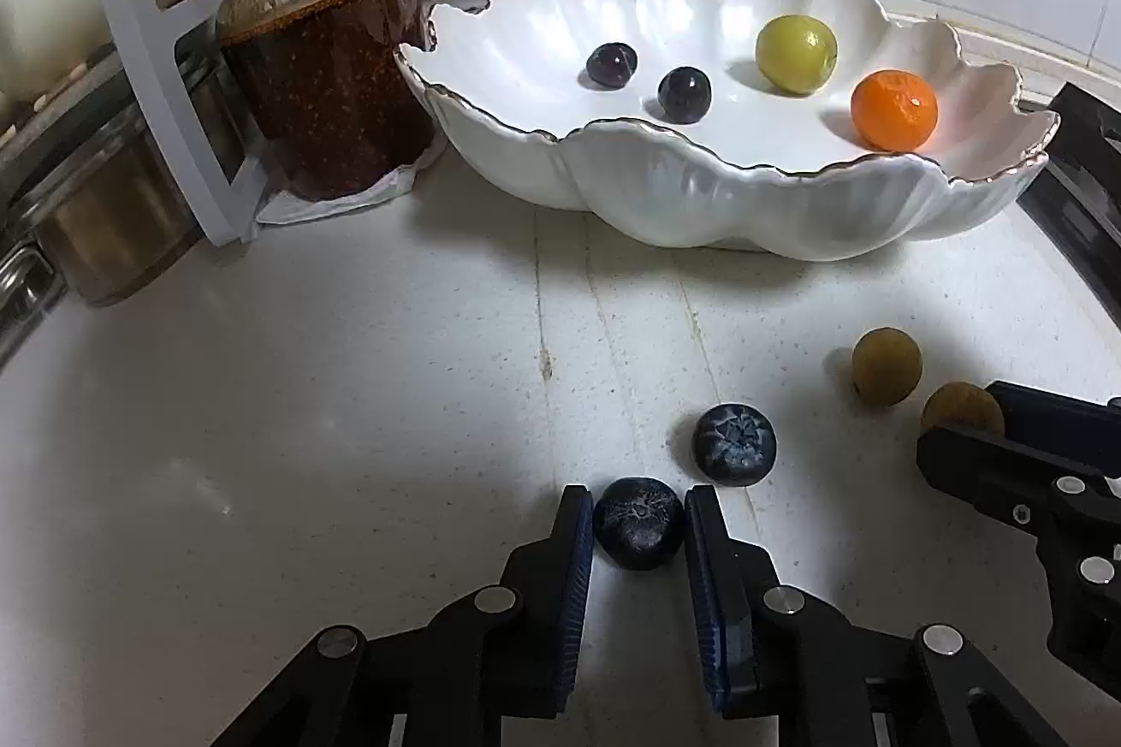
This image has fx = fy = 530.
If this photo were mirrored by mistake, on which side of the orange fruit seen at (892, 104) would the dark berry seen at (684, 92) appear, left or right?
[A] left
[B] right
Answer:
B
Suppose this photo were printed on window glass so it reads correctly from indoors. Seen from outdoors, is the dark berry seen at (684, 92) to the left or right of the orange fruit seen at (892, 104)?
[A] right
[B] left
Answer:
A
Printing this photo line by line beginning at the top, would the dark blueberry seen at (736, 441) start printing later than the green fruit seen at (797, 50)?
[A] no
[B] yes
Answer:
B
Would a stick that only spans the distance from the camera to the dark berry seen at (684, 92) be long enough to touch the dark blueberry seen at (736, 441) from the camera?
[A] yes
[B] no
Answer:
A
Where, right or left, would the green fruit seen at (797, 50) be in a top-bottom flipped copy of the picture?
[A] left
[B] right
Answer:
B
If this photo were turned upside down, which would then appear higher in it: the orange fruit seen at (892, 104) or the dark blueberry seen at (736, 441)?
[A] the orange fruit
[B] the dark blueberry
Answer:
B
